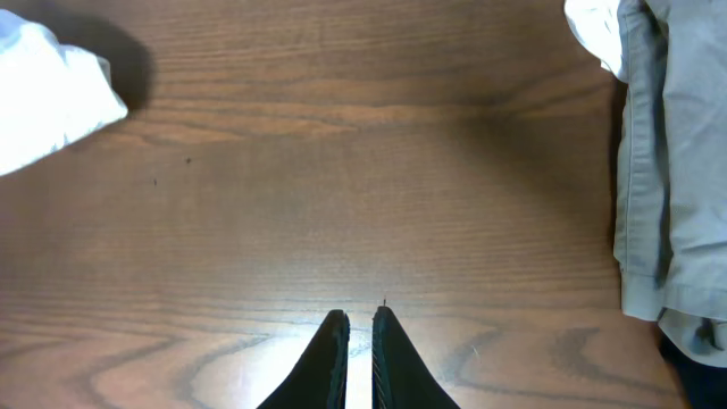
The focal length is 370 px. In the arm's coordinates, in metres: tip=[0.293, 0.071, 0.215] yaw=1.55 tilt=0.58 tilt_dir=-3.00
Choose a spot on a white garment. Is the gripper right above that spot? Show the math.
White garment: at (594, 22)
Spot straight below the gripper: (388, 281)
Offset right in the picture ≈ 0.179 m
Offset up in the picture ≈ 0.221 m
Picture right, in the arm's axes = (cos(yaw), sin(yaw)) = (cos(1.55), sin(1.55)) = (0.021, 1.000)
Picture up, in the arm's axes = (-sin(yaw), cos(yaw)) = (-1.000, 0.021)
Move = offset right · picture right + offset up · picture up = 0.179 · (0.021, 1.000) + 0.221 · (-1.000, 0.021) = (-0.217, 0.184) m
Target = tip + move = (0.293, 0.071) + (-0.217, 0.184) = (0.076, 0.255) m
Distance to move = √((-0.217)² + 0.184²) = 0.285 m
Lined up (within 0.02 m)? 0.285 ≥ 0.02, so no
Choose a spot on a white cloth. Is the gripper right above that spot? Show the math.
White cloth: at (61, 102)
Spot straight below the gripper: (388, 281)
Offset right in the picture ≈ -0.272 m
Offset up in the picture ≈ 0.148 m
Picture right, in the arm's axes = (cos(yaw), sin(yaw)) = (cos(1.55), sin(1.55)) = (0.021, 1.000)
Picture up, in the arm's axes = (-sin(yaw), cos(yaw)) = (-1.000, 0.021)
Move = offset right · picture right + offset up · picture up = -0.272 · (0.021, 1.000) + 0.148 · (-1.000, 0.021) = (-0.154, -0.269) m
Target = tip + move = (0.293, 0.071) + (-0.154, -0.269) = (0.139, -0.198) m
Distance to move = √((-0.154)² + (-0.269)²) = 0.310 m
Lined up (within 0.02 m)? 0.310 ≥ 0.02, so no
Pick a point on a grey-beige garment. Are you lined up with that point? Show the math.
Grey-beige garment: at (670, 250)
Spot straight below the gripper: (388, 281)
Offset right in the picture ≈ 0.207 m
Offset up in the picture ≈ 0.025 m
Picture right, in the arm's axes = (cos(yaw), sin(yaw)) = (cos(1.55), sin(1.55)) = (0.021, 1.000)
Picture up, in the arm's axes = (-sin(yaw), cos(yaw)) = (-1.000, 0.021)
Move = offset right · picture right + offset up · picture up = 0.207 · (0.021, 1.000) + 0.025 · (-1.000, 0.021) = (-0.021, 0.208) m
Target = tip + move = (0.293, 0.071) + (-0.021, 0.208) = (0.272, 0.279) m
Distance to move = √((-0.021)² + 0.208²) = 0.209 m
Lined up (within 0.02 m)? 0.209 ≥ 0.02, so no
